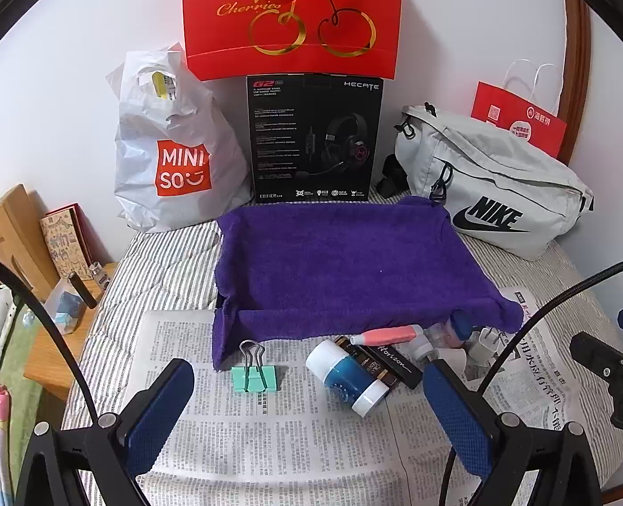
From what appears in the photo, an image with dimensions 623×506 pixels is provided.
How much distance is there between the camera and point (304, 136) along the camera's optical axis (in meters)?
0.41

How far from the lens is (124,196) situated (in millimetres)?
382

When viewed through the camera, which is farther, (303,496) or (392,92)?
(392,92)

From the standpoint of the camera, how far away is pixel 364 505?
0.14 m

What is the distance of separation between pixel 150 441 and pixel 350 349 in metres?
0.22

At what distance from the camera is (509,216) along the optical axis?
1.186 ft

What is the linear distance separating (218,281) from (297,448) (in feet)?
0.63

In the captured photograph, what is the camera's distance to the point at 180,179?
35.0 centimetres

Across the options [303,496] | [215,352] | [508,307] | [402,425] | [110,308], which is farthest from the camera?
[110,308]

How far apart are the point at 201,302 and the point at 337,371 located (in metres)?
0.19

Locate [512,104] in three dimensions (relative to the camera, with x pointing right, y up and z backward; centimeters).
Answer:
(38.2, 30.2, -36.4)

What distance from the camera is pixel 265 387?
0.23m

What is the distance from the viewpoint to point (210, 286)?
33.5 centimetres

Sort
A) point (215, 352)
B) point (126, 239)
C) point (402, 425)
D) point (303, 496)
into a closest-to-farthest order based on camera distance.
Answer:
point (303, 496), point (402, 425), point (215, 352), point (126, 239)

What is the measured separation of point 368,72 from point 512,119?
30.7cm

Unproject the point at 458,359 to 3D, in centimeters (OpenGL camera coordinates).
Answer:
(14.7, -10.2, -22.8)

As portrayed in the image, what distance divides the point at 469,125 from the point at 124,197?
584mm

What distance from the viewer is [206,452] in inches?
7.04

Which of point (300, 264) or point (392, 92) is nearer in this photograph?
point (300, 264)

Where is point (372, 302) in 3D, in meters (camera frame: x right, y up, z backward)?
(0.073, -0.057, -0.314)

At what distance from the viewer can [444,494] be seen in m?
0.14

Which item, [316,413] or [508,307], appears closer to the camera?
[316,413]

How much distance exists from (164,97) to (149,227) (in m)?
0.23
